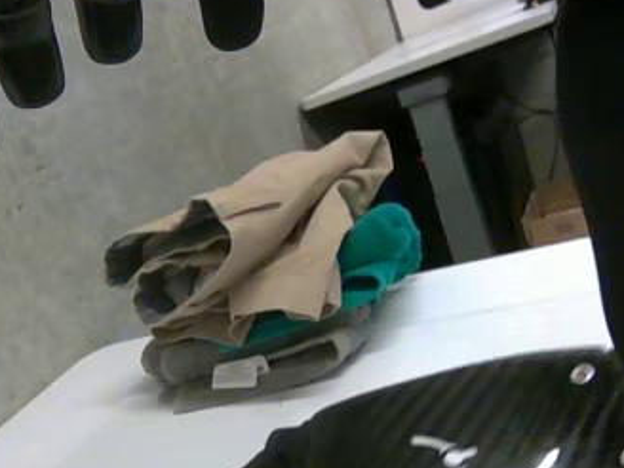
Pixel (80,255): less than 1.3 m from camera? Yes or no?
Yes
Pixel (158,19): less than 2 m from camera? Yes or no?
Yes
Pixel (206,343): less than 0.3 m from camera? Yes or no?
No
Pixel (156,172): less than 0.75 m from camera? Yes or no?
No
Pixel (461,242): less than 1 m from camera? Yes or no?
No
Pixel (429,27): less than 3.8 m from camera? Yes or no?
Yes
